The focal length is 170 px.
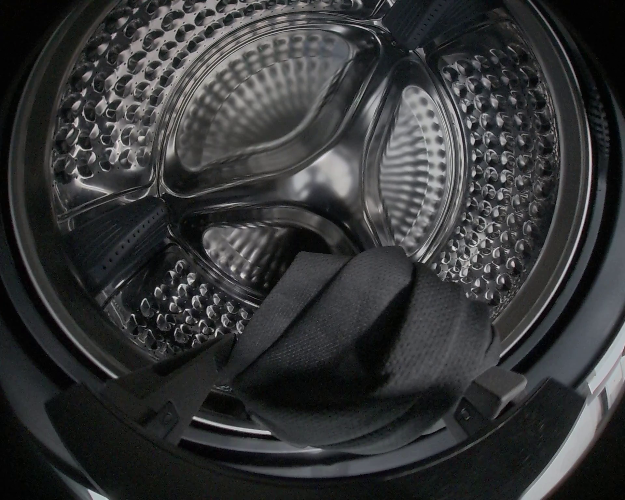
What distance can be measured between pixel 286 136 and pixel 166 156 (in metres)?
0.177

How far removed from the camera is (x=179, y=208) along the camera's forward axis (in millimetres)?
210

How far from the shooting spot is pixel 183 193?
0.665 feet

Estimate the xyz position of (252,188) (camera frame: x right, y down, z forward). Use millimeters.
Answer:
(-75, -77, 199)

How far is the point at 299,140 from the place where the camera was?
0.174 meters

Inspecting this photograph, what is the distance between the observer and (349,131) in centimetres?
17.1

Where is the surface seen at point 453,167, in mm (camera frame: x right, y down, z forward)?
(262, -153, 236)

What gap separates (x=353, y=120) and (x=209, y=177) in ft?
0.650

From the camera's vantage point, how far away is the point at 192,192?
20.4 centimetres

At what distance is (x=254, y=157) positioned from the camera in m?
0.185

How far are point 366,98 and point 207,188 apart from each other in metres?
0.239

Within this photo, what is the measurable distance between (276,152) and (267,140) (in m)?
0.018

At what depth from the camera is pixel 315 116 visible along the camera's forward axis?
6.40 inches

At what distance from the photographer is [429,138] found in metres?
0.229

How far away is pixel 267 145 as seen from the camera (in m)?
0.175

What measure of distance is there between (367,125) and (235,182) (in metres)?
0.181

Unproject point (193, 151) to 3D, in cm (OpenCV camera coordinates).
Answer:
(-15.9, -13.3, 18.0)

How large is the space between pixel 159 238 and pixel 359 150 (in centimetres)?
28.5
